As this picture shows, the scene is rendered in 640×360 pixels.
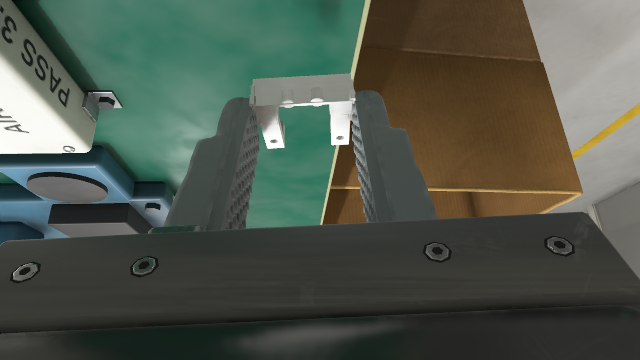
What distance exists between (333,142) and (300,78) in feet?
0.112

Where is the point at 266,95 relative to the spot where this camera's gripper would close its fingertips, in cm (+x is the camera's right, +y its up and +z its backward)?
(-1.3, 0.6, 1.1)

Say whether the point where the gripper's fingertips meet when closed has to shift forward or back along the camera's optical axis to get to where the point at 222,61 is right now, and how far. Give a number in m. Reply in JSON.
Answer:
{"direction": "forward", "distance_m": 0.056}

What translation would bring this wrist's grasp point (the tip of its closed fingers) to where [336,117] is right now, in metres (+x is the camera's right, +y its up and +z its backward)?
(0.012, -0.001, 0.004)

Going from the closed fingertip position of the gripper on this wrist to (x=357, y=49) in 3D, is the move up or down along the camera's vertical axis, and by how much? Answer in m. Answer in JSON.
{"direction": "up", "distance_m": 0.042}

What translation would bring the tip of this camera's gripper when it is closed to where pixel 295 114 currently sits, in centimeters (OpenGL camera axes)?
(-1.0, 1.8, -10.6)

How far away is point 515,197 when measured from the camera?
1002 millimetres

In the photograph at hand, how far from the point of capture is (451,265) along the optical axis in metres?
0.069

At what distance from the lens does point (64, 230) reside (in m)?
0.352

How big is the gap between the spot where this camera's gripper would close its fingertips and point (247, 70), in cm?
8.0

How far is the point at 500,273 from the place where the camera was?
0.068 m

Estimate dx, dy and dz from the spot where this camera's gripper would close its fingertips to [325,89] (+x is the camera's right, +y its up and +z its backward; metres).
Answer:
(0.008, 0.008, 0.011)

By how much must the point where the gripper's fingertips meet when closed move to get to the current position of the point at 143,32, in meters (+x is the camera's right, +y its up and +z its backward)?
(-0.077, 0.045, -0.035)

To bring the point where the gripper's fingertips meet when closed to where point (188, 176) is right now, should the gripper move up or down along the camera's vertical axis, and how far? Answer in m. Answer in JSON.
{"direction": "down", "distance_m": 0.023}

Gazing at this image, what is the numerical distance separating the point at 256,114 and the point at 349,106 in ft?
0.112

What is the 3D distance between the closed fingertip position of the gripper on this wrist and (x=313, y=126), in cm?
12.1

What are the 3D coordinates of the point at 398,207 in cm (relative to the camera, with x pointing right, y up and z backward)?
(1.9, -0.7, -10.0)

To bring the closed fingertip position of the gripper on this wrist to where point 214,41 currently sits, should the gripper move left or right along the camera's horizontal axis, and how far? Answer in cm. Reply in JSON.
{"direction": "left", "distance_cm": 4.5}

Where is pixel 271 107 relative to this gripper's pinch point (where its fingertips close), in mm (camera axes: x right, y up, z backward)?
(-11, 2, 12)
